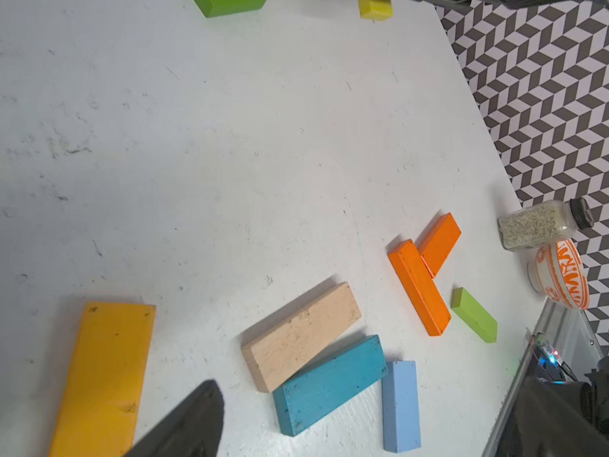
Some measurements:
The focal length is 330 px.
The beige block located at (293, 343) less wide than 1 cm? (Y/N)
N
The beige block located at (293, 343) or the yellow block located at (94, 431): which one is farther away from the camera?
The beige block is farther.
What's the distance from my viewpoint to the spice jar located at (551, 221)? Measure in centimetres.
That's 45.1 cm.
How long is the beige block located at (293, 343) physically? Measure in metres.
My estimate is 0.092 m.
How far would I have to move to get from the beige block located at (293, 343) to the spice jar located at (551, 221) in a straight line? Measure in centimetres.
Approximately 38.8 cm.
